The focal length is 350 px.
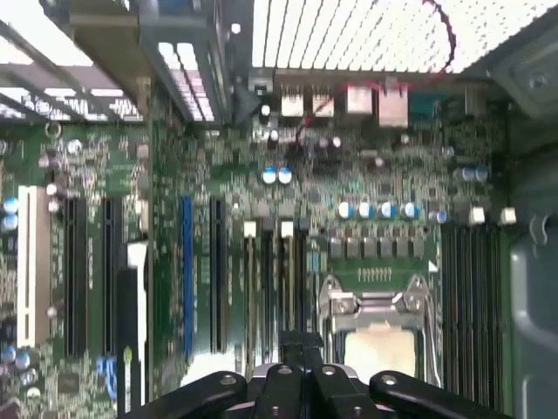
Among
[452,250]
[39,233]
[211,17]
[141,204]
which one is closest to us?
[211,17]

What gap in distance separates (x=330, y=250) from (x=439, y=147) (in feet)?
0.322

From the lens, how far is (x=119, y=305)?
0.135m

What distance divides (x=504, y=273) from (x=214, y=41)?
0.726 ft

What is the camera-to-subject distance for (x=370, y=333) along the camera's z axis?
0.680 ft

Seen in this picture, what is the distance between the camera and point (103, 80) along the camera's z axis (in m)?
0.146

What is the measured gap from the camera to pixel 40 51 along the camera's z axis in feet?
0.398

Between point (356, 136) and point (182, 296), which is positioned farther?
point (356, 136)

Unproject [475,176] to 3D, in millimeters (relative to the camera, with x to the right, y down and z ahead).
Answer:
(125, -24, 216)

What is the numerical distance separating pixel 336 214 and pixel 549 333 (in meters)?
0.141

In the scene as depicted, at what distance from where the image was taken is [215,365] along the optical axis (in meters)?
0.204

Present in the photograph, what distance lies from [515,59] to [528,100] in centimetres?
2.2

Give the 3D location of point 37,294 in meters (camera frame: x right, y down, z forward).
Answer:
(-0.131, 0.044, 0.187)

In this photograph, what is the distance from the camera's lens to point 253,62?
0.553 ft

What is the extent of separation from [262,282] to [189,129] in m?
0.102

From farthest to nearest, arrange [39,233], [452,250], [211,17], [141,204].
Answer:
[452,250], [39,233], [141,204], [211,17]

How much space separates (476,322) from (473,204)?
7.5cm

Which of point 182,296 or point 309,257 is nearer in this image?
point 182,296

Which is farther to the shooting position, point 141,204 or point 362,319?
point 362,319

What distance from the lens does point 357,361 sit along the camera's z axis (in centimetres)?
20.5

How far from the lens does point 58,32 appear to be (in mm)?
109

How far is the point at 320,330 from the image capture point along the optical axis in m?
0.209

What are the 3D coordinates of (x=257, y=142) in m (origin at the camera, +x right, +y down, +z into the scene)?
(-0.012, -0.044, 0.211)
